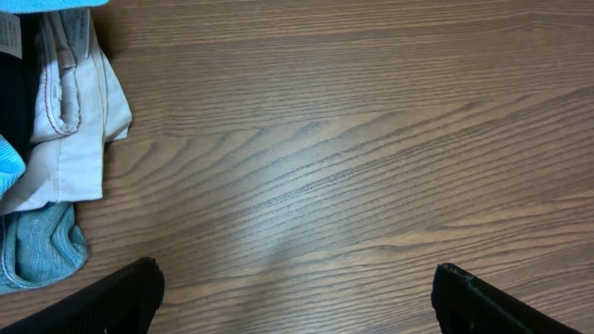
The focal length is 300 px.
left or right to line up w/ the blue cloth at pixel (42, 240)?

left

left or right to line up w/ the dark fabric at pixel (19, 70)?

left

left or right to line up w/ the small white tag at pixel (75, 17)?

left

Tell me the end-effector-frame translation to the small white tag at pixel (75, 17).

left 16.8 cm, up 7.5 cm and forward 18.2 cm

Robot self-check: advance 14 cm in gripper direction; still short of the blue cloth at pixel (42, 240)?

nope

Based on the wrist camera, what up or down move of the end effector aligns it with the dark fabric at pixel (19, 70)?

up 4.5 cm

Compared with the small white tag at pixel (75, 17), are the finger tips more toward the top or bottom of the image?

bottom

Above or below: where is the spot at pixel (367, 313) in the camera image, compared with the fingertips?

below

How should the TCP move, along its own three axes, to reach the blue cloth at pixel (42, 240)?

left 16.9 cm, down 5.8 cm and forward 8.5 cm

